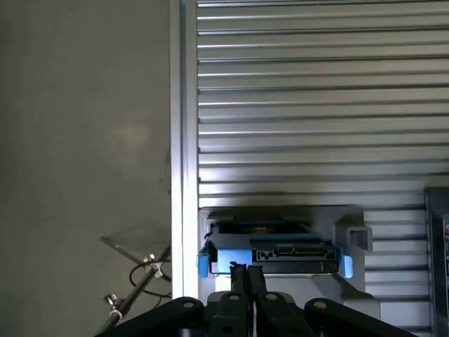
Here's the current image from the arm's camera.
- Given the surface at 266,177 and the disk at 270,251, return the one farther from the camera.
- I think the surface at 266,177.
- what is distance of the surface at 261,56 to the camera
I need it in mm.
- Roughly 374 mm.
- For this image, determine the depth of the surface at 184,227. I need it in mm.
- Somewhere near 371 mm.
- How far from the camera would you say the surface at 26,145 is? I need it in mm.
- 1266 mm, roughly.
